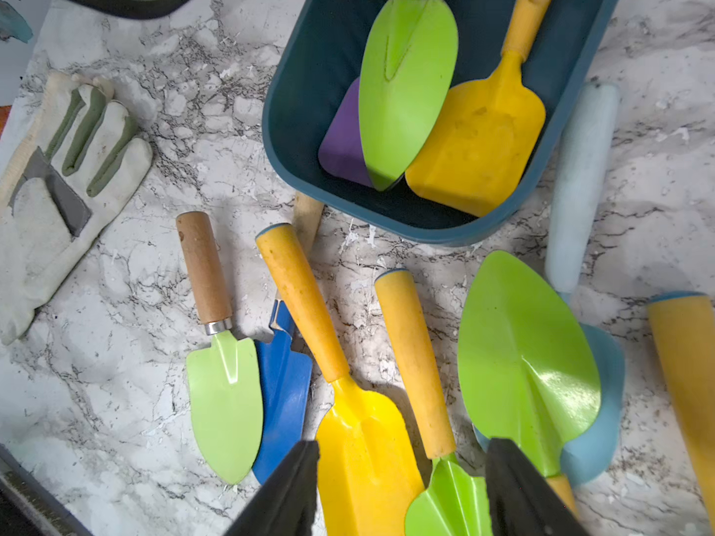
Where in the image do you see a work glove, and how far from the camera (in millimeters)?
(50,194), 371 millimeters

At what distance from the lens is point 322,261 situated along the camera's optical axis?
25.5 centimetres

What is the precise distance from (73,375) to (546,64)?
46.9 centimetres

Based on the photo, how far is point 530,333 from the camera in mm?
171

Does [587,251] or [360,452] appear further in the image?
[360,452]

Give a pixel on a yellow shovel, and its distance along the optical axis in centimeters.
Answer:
(476,133), 20.8 centimeters

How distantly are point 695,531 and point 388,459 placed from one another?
0.159 metres

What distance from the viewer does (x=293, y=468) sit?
0.081 m

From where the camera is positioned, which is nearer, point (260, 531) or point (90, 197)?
point (260, 531)

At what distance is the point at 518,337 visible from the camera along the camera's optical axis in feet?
0.570

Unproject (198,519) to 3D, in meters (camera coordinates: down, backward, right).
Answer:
(0.179, -0.265, -0.120)

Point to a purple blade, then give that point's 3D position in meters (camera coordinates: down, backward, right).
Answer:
(345, 144), at (-0.080, -0.235, -0.007)

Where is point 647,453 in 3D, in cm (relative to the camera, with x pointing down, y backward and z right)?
(9.0, -15.6, 15.1)

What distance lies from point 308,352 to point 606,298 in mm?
196

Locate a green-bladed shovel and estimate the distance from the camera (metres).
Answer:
(404, 82), 0.182 metres

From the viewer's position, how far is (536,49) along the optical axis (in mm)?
207

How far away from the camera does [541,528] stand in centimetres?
6.0

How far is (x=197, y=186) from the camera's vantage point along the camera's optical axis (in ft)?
1.047

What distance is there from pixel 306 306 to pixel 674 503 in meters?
0.220

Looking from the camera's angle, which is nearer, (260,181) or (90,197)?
(260,181)

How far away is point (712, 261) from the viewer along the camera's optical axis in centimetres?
15.6
